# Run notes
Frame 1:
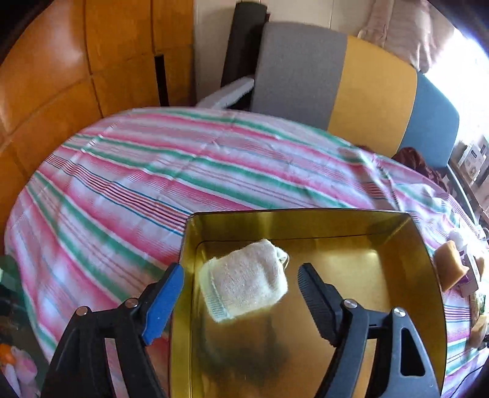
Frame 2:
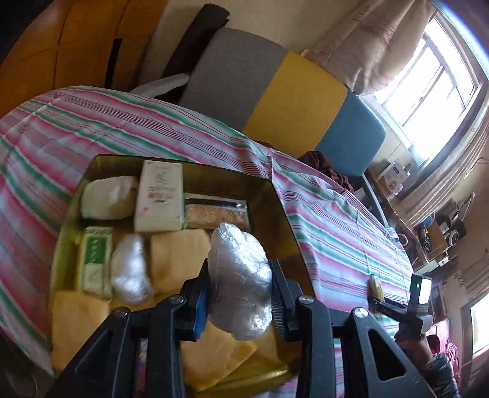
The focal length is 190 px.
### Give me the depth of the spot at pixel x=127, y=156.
209 mm

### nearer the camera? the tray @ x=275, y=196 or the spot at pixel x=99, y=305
the spot at pixel x=99, y=305

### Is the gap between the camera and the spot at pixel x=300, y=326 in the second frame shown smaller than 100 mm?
yep

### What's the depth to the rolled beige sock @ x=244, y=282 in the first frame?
138 mm

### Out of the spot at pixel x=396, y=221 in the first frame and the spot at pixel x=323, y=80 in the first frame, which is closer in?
the spot at pixel x=396, y=221 in the first frame

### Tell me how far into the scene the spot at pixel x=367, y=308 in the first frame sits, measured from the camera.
154 mm

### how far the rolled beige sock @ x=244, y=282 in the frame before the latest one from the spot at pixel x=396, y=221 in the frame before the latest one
210 mm

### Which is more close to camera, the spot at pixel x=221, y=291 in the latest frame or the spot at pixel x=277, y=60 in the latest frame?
the spot at pixel x=221, y=291 in the latest frame

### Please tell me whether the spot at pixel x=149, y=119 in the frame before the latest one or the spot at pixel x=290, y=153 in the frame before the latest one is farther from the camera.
the spot at pixel x=149, y=119 in the frame before the latest one

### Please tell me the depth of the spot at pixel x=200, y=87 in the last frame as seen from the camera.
778 mm

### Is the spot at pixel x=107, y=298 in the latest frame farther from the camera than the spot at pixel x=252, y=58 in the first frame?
nope

